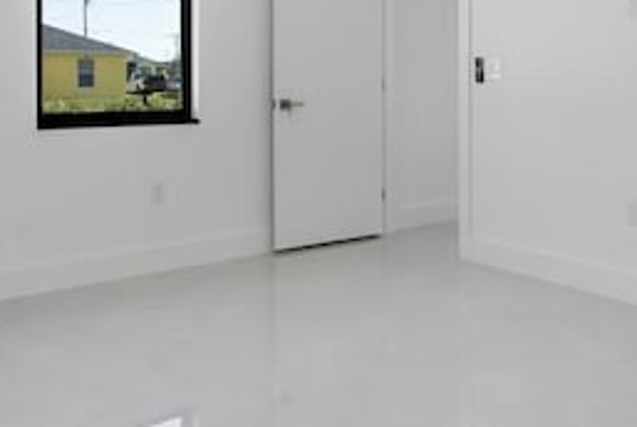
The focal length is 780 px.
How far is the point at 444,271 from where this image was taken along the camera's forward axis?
176 inches

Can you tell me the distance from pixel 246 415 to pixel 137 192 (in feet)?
7.16

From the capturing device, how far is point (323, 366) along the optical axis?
123 inches

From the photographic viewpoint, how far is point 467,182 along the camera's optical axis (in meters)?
4.65

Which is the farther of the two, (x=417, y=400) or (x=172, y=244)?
(x=172, y=244)

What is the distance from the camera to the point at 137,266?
463 centimetres

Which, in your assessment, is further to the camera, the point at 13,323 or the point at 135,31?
the point at 135,31

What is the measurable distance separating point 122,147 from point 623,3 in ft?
9.17

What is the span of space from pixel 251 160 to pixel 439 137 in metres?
1.53

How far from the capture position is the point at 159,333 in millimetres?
3593

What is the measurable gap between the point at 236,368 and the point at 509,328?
1.18 m

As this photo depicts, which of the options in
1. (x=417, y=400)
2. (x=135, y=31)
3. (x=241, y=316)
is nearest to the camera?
(x=417, y=400)

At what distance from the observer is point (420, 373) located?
2988mm

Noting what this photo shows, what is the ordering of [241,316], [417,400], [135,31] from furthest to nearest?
[135,31] > [241,316] > [417,400]

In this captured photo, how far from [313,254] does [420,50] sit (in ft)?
5.53

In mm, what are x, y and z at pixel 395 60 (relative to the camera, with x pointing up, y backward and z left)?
(1072, -5382, -547)

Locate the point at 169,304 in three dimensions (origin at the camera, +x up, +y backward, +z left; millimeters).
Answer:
(-423, -4041, 703)

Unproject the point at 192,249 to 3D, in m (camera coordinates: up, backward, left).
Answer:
(-0.19, -4.81, 0.72)

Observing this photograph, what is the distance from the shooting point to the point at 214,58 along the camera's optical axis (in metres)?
4.74

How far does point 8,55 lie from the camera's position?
4.09 metres

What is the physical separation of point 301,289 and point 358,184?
4.22 ft

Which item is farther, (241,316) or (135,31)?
(135,31)

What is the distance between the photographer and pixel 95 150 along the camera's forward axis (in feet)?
14.5
